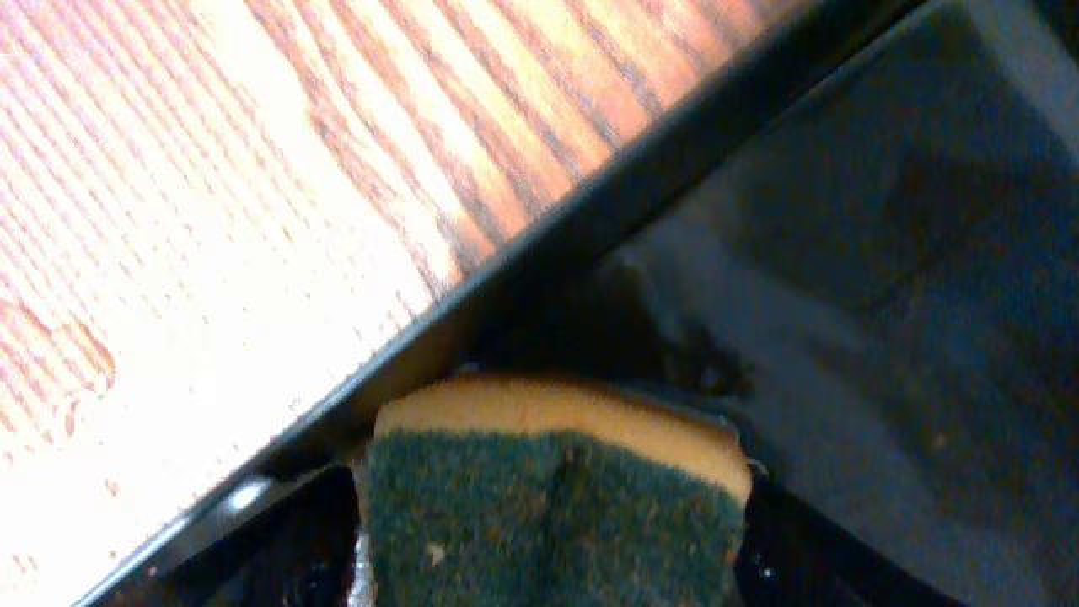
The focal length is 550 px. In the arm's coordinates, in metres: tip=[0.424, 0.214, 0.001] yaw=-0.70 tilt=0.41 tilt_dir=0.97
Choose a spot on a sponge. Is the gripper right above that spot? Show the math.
Sponge: at (557, 496)
Where the gripper would land: (539, 498)
Gap right in the picture: about 0.003 m
Gap up in the picture: about 0.009 m
Picture right, in the arm's axes = (cos(yaw), sin(yaw)) = (cos(-0.70), sin(-0.70)) = (0.765, -0.644)
Picture up, in the arm's axes = (-sin(yaw), cos(yaw)) = (0.644, 0.765)
Move = gap right * picture right + gap up * picture up = 0.003 * (0.765, -0.644) + 0.009 * (0.644, 0.765) = (0.008, 0.005) m
New position = tip + move = (0.424, 0.214) + (0.008, 0.005) = (0.432, 0.219) m
Length of the move = sqrt(0.008^2 + 0.005^2) = 0.009 m
Lined up (within 0.02 m)? 0.009 < 0.02, so yes
